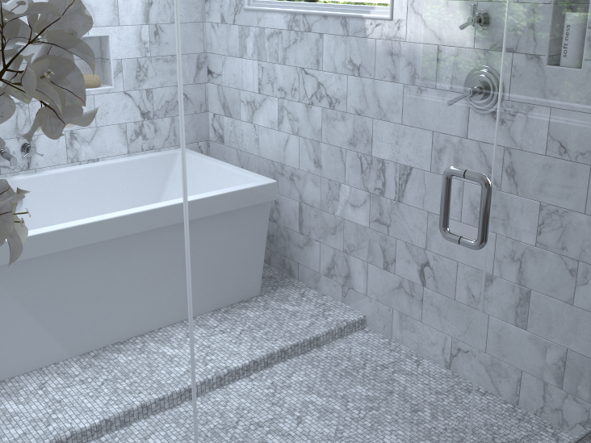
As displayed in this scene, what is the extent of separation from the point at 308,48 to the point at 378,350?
2053 mm

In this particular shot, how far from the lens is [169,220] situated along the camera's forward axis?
4.11 m

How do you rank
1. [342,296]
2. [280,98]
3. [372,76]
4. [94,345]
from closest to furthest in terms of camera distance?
[94,345] < [342,296] < [372,76] < [280,98]

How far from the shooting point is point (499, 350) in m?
3.92

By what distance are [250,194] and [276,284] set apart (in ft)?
1.84

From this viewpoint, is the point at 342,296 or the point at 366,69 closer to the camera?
the point at 342,296

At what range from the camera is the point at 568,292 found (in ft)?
13.3

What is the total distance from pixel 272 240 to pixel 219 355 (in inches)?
42.2

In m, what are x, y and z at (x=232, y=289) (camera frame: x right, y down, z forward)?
(-0.36, 0.39, 4.15)

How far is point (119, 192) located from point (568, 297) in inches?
113

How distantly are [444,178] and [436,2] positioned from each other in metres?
1.63

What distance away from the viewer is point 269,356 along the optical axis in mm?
3676

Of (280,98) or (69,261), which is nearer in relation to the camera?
(69,261)

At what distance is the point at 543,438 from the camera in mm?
4025

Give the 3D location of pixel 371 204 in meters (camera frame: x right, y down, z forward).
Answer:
(0.45, -0.10, 4.19)

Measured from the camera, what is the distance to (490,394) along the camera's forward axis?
3914 mm

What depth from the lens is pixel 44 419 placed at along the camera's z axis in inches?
136

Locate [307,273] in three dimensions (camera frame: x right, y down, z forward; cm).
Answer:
(7, 31, 434)

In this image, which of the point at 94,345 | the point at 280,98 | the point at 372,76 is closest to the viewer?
the point at 94,345

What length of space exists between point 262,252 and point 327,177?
611mm

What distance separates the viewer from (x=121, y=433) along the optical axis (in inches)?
132

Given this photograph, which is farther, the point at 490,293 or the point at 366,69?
the point at 366,69

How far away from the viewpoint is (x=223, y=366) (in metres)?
3.60
